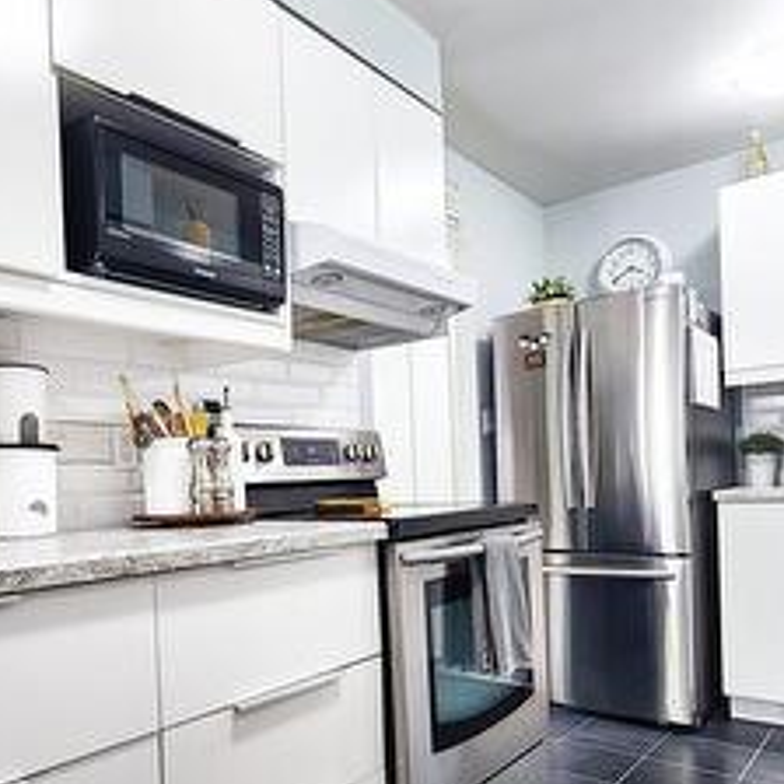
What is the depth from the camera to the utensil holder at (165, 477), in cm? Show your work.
Edge pixels: (165, 437), (165, 517)
Real size across the line of sight ≈ 19.1 cm
Size in the image = 517 - 437 = 80 px
Focal length ≈ 690 px
Depth = focal length * real size / size in the image = 690 * 19.1 / 80 = 164.7 cm
